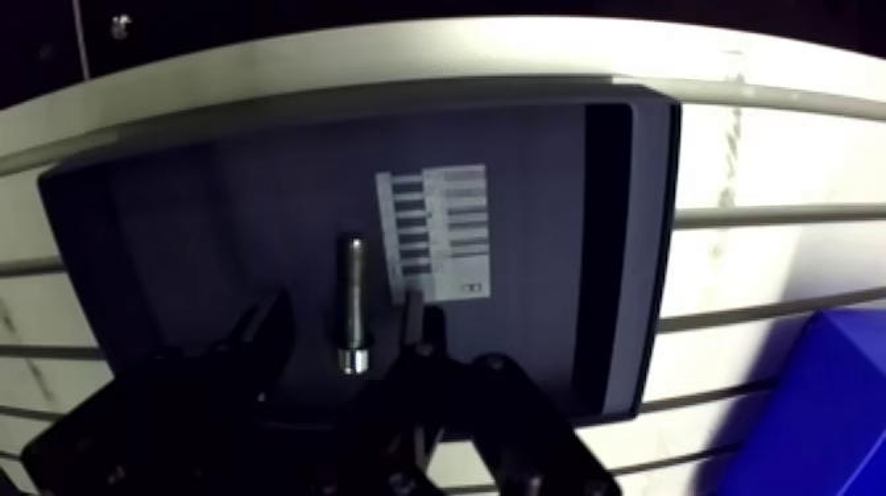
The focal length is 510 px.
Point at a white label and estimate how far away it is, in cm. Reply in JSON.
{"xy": [431, 202], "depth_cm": 16.7}
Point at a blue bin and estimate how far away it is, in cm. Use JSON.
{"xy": [814, 454], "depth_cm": 18.3}
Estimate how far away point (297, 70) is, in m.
0.151
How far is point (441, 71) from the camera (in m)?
0.153
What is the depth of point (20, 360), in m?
0.208
